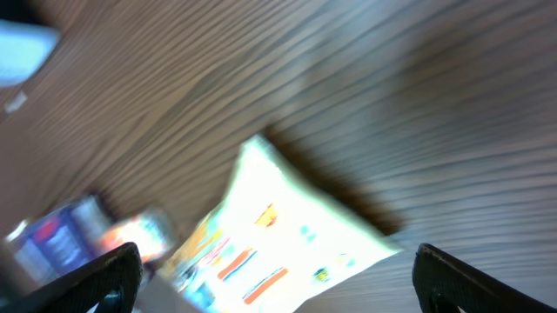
In this image, is the snack packet at 281,243 less than 27 centimeters from the tips of the fingers? Write 1 for yes and 0 for no.

1

